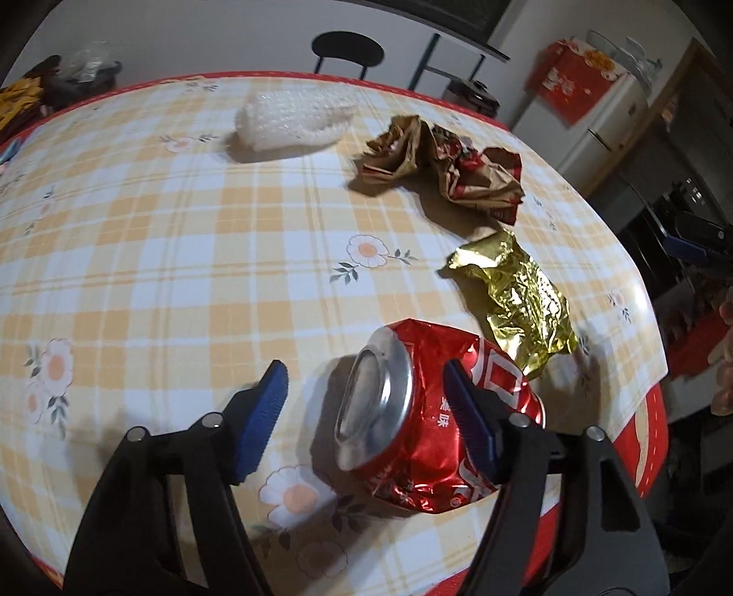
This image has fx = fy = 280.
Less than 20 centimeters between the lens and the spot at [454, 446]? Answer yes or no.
Yes.
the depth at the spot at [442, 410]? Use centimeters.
10.5
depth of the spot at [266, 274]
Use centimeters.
16.7
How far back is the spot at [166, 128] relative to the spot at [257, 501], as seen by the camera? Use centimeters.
10.8
